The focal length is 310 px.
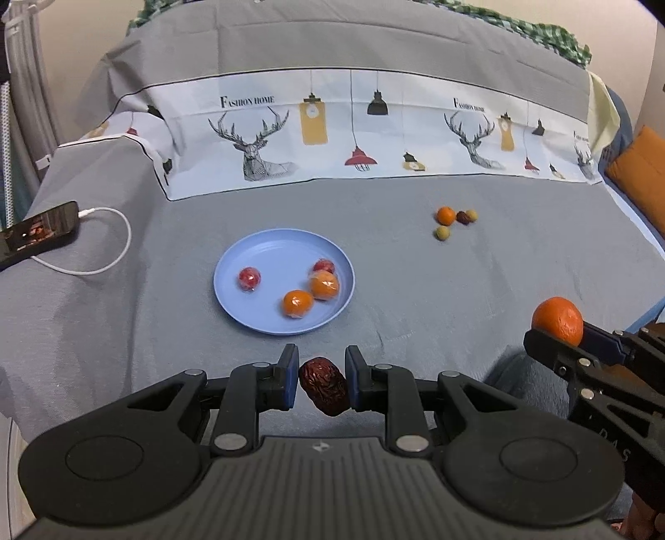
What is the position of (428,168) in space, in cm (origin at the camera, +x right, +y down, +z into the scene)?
(26.0, -26.9, 70.2)

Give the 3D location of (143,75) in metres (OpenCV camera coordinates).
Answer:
(-0.405, -0.451, 0.494)

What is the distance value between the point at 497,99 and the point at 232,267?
0.874 meters

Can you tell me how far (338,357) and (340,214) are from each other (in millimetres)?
287

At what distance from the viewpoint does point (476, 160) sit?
75.3 cm

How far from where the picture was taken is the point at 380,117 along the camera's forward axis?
0.691 metres

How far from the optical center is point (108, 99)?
53.1 centimetres

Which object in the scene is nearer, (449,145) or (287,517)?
(287,517)

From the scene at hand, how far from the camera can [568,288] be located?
461 mm

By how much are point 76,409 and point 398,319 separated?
0.393 meters

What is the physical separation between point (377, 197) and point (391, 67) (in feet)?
1.194

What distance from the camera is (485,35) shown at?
0.586m

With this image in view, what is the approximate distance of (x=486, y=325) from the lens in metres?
0.403

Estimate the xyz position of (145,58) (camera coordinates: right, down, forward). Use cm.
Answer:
(-40.2, -49.1, 47.7)

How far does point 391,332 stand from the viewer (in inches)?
15.52

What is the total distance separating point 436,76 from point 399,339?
69.6 cm

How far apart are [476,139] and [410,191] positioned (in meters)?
0.359

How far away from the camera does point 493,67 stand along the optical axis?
2.120ft

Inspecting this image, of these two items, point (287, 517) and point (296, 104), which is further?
point (296, 104)

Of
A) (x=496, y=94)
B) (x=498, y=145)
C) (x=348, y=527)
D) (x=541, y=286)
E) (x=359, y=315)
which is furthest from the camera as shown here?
(x=498, y=145)

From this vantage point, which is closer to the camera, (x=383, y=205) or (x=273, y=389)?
(x=273, y=389)

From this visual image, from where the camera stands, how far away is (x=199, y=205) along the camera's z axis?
0.565 meters

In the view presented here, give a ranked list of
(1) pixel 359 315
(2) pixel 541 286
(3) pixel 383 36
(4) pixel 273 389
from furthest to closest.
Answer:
(3) pixel 383 36
(2) pixel 541 286
(1) pixel 359 315
(4) pixel 273 389
